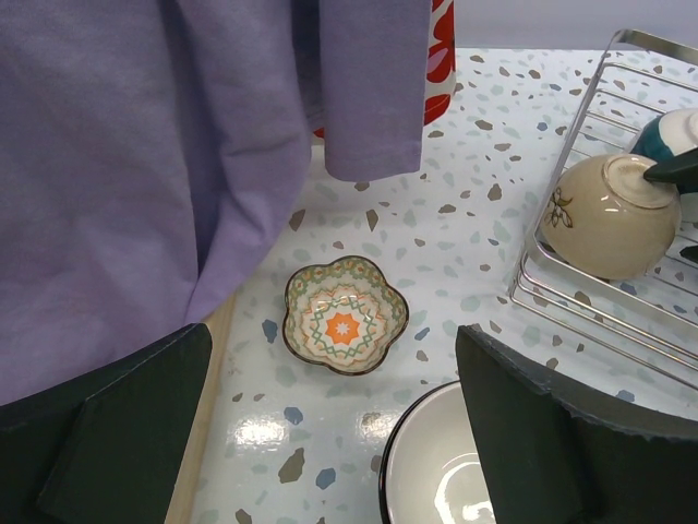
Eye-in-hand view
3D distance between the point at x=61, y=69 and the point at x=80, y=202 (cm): 9
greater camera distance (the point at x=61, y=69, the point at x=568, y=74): point at x=568, y=74
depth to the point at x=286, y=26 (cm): 22
